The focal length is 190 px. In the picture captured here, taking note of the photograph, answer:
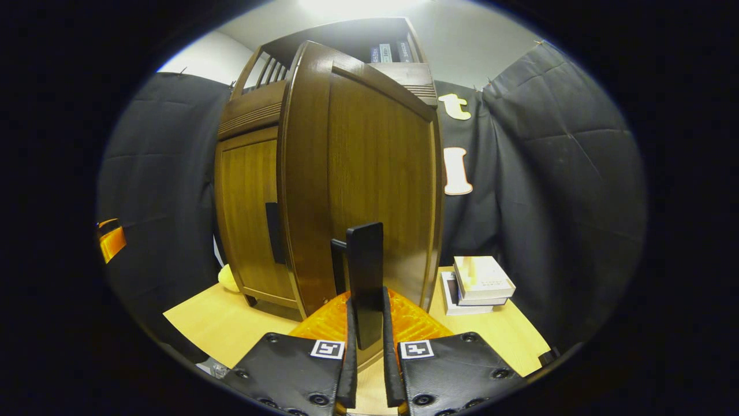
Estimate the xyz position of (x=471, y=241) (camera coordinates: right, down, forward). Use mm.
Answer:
(105, 34, 170)

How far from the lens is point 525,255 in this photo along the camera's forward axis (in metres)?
0.12

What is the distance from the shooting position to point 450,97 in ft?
0.61

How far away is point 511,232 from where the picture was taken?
0.14 meters

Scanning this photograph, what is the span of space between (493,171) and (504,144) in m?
0.04

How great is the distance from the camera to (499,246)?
0.16 meters

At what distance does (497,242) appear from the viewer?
6.35 inches

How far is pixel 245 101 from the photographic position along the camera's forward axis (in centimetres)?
6.0

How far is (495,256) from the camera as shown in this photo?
0.528ft

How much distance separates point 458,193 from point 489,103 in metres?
0.16

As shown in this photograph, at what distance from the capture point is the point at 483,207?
171mm

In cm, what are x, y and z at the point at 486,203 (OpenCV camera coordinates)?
(12.4, -1.2, 17.0)

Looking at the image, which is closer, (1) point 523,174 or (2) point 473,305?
(2) point 473,305

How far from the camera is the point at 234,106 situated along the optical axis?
6.1 cm

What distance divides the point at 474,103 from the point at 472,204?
166 mm

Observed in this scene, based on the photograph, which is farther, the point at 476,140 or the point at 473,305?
the point at 476,140

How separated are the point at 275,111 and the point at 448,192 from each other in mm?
169

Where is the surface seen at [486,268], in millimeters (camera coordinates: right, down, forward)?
(64, 35, 83)

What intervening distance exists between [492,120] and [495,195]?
112mm

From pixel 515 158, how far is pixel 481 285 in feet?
0.51

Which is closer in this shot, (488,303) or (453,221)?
(488,303)
